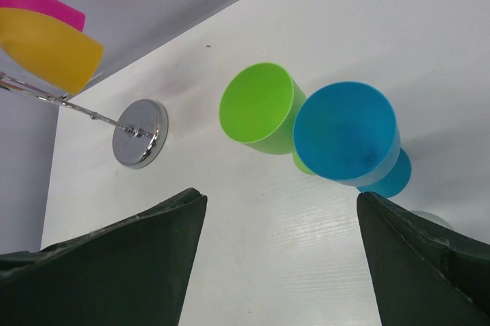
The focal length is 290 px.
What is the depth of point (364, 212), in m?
0.139
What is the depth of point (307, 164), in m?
0.238
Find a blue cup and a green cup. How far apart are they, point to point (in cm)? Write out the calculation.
Blue cup: pixel (346, 132), depth ≈ 30.1 cm
Green cup: pixel (264, 98), depth ≈ 31.7 cm
Gap in the image plane ≈ 9.3 cm
Depth gap = 31.7 − 30.1 = 1.6 cm
Straight-line distance = √(gap in the image plane² + depth gap²) = √(9.3² + 1.6²) = 9.4 cm
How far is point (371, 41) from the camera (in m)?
0.421
